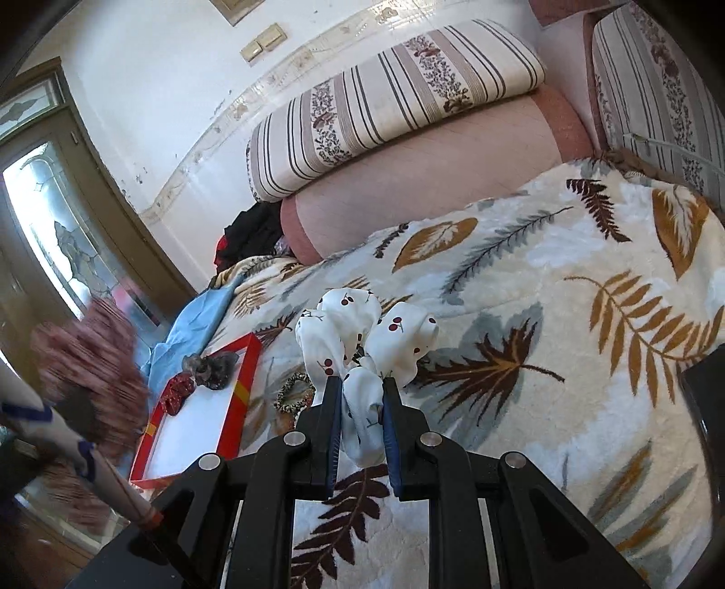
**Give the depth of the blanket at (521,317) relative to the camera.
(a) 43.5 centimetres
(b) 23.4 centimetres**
(b) 23.4 centimetres

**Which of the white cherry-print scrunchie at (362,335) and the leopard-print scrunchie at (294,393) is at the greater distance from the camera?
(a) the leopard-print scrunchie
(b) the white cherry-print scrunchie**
(a) the leopard-print scrunchie

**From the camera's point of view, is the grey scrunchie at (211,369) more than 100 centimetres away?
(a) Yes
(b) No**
(b) No

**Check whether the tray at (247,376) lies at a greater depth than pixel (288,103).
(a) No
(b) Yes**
(a) No

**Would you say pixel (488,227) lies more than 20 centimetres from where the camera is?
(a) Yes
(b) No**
(a) Yes

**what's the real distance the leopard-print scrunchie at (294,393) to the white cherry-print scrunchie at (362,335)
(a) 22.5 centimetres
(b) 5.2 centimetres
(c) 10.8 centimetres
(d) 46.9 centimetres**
(a) 22.5 centimetres

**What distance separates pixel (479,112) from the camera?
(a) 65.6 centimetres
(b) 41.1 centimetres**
(b) 41.1 centimetres

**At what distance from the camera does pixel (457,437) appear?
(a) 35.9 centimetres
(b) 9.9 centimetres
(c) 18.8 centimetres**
(c) 18.8 centimetres

